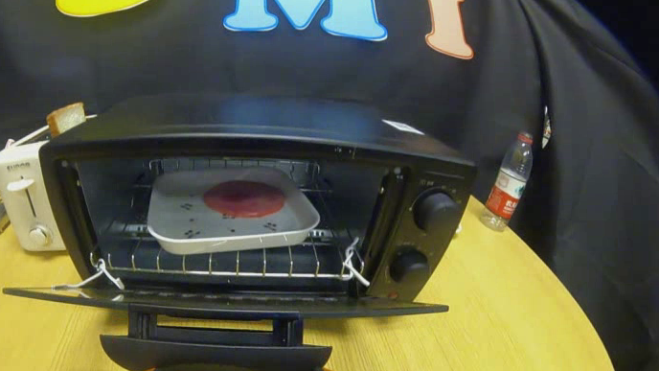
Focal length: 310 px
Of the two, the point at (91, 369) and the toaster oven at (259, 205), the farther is the toaster oven at (259, 205).
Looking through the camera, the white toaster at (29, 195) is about 22 cm away.
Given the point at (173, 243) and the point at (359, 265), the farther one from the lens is the point at (359, 265).
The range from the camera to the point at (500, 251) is 47 cm.
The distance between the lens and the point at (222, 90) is 62 cm.
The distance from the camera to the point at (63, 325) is 18 cm.
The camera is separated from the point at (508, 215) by 53 cm.
